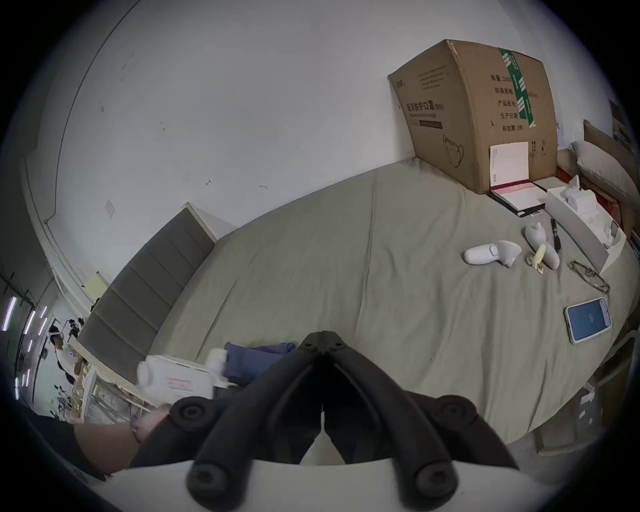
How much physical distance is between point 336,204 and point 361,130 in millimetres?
484

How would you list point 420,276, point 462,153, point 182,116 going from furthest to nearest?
point 182,116 → point 462,153 → point 420,276

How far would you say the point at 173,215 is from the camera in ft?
3.996

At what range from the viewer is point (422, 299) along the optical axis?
317mm

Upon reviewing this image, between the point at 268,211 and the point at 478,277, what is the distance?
1172 mm

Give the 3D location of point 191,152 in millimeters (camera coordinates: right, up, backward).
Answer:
(-833, 674, -927)

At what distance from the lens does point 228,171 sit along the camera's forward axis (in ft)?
3.373

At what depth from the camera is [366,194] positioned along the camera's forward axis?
0.755 metres

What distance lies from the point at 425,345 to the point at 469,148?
588mm

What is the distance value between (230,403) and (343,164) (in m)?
1.121

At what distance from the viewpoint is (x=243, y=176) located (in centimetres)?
105.0

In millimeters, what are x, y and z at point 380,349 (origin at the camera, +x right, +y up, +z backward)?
(101, -157, -284)

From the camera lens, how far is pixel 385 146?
91.1 cm

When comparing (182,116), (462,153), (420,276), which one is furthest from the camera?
(182,116)

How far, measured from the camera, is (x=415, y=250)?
414mm

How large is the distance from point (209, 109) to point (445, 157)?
1.258 metres

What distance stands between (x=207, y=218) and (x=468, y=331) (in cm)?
153.6

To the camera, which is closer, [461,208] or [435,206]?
[461,208]

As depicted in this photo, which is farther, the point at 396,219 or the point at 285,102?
the point at 285,102

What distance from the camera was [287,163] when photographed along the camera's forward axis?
1.004m

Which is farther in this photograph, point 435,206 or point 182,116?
point 182,116

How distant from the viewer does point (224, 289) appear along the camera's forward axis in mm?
676

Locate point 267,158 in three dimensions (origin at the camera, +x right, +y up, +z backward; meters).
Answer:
(-0.307, 0.572, -0.982)
